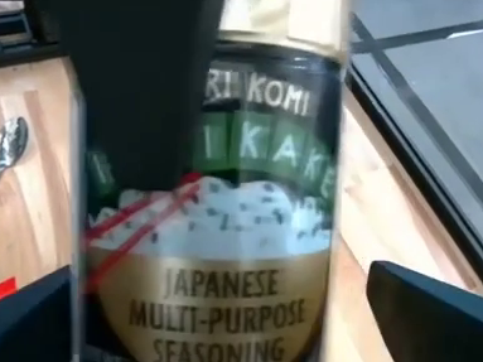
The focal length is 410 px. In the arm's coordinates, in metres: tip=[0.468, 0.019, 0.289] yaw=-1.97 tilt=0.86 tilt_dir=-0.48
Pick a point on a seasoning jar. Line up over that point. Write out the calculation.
Seasoning jar: at (226, 244)
Spot straight below the gripper: (238, 285)
Error right in the picture ≈ -0.010 m
Error up in the picture ≈ -0.008 m (measured in the arm's xy plane; from this camera angle, the point appears above the landing spot)
Picture right, in the arm's axes = (cos(yaw), sin(yaw)) = (cos(-1.97), sin(-1.97)) = (-0.389, -0.921)
Picture up, in the arm's axes = (-sin(yaw), cos(yaw)) = (0.921, -0.389)
Move = error right × picture right + error up × picture up = -0.010 × (-0.389, -0.921) + (-0.008) × (0.921, -0.389) = (-0.003, 0.012) m
Goal = tip + move = (0.468, 0.019) + (-0.003, 0.012) = (0.465, 0.031) m
Length of the move = √((-0.003)² + 0.012²) = 0.012 m
Lined up before the move (within 0.02 m)? 0.012 < 0.02, so yes
